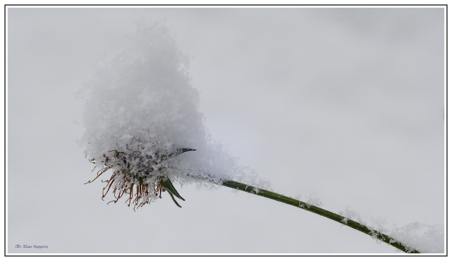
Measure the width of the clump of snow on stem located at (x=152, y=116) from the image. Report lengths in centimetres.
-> 2.5 cm
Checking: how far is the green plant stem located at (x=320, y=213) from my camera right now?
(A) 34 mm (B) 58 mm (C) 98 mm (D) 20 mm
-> B
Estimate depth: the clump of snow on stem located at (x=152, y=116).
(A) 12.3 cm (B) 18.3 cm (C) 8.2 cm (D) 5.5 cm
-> D
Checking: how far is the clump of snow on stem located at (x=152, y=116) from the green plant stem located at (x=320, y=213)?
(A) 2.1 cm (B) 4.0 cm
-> B
